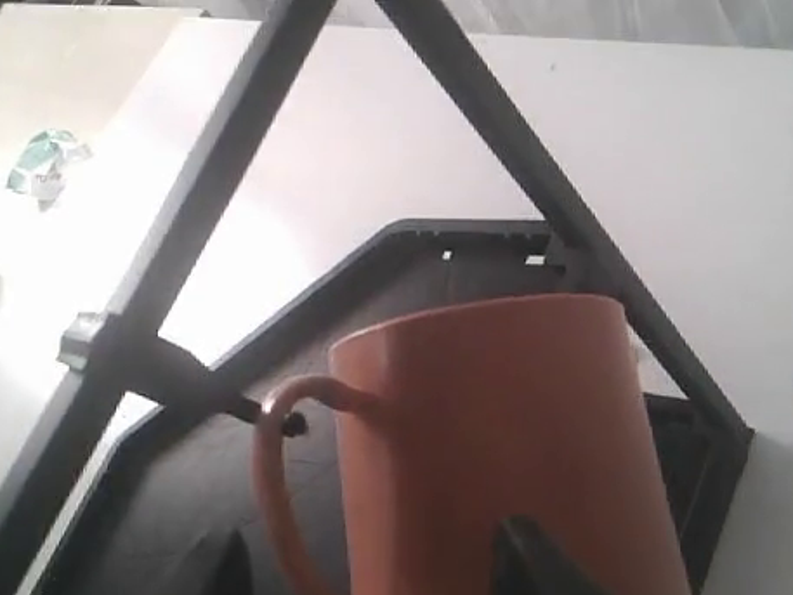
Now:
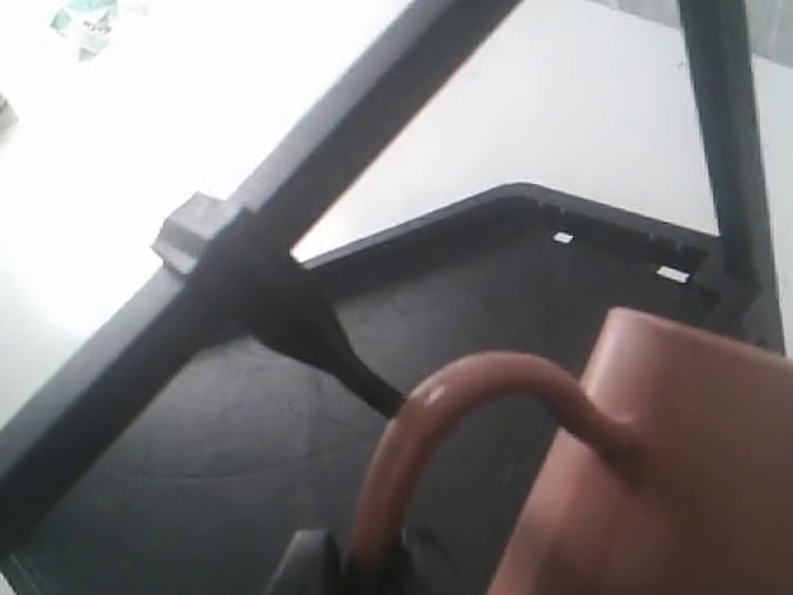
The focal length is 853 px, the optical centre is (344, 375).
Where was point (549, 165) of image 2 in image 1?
[467, 188]
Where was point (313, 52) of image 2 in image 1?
hidden
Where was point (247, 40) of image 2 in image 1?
[181, 153]
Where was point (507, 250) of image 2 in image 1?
[404, 278]
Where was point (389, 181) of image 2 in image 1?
[333, 241]
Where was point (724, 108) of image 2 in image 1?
[507, 124]
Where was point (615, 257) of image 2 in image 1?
[489, 260]
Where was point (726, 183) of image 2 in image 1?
[538, 178]
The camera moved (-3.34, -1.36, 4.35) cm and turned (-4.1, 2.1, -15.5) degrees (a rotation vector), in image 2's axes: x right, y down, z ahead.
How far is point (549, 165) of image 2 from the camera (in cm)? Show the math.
In image 1: (467, 188)
Lens distortion: small
Without the rotation = (467, 188) rotated by (4.1, -2.1, 15.5) degrees = (492, 161)
Shift in x = 492 - 549 = -57 px
Pixels from centre = 492 - 344 = 148 px
Depth = (focal length × move right - pixels from centre × move ahead) / shift = (853 × (-3.34) - 148 × 4.35) / (-57) = (-2849.02 - 643.8) / (-57) = -3492.82 / (-57) = 61.3 cm
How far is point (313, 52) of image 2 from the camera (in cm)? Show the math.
In image 1: hidden, so can't triangulate
Depth by eye ≈ 82.7 cm
